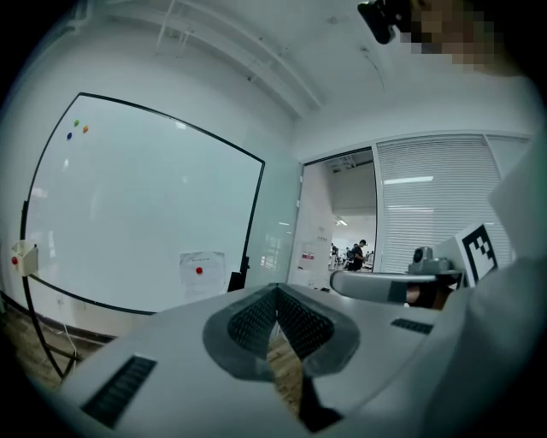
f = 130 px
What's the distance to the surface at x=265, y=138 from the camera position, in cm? 129.4
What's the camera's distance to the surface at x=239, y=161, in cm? 61.7
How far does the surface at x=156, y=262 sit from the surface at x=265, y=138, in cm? 144.3
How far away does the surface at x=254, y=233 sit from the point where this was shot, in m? 1.111
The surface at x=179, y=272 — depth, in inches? 17.6
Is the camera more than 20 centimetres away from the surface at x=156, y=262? yep
